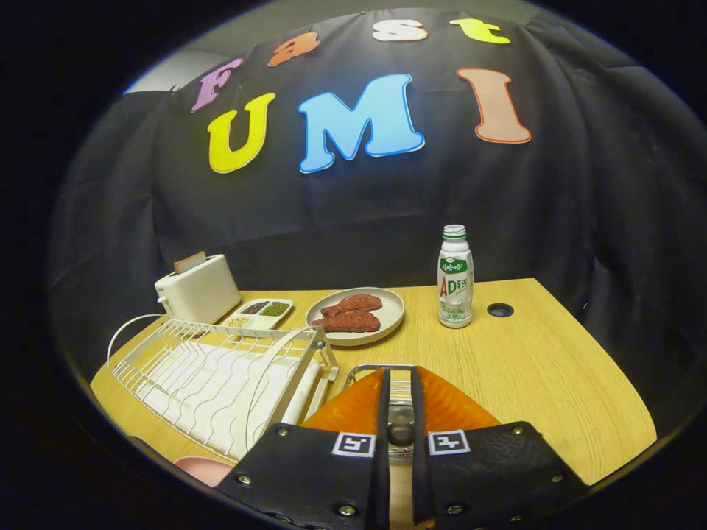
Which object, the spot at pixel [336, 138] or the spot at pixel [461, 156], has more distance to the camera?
The spot at pixel [336, 138].
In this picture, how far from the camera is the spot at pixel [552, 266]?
50.3 cm.
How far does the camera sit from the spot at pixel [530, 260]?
51.8 cm.
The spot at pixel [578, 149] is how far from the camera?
36.2 cm.
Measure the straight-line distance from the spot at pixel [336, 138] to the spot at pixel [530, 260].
64.8 cm.
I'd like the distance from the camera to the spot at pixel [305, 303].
61.4 cm.
